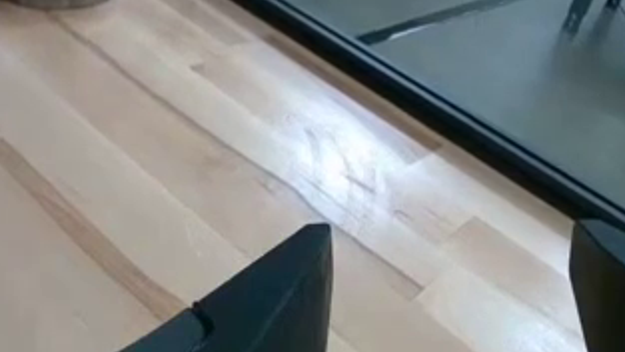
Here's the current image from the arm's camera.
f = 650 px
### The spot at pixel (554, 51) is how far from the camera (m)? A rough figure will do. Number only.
2.70

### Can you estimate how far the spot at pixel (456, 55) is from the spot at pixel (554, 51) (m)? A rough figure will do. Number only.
0.53

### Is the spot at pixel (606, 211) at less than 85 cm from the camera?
Yep

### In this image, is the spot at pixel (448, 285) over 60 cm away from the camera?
Nope

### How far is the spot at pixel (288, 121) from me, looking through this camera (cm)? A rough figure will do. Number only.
44

